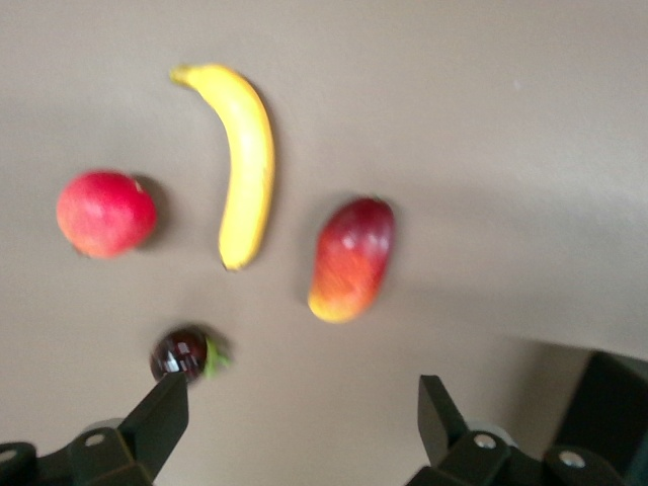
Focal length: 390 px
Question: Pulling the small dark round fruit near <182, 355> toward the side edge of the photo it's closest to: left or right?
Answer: Left.

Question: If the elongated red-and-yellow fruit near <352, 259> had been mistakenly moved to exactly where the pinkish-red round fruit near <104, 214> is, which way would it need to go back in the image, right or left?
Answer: Right.

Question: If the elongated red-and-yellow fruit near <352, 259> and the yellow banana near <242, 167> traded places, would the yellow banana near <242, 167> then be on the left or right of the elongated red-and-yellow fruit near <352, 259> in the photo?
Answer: Right.

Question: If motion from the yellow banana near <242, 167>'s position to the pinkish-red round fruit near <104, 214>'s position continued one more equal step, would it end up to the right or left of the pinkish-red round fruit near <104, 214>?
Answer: Left.

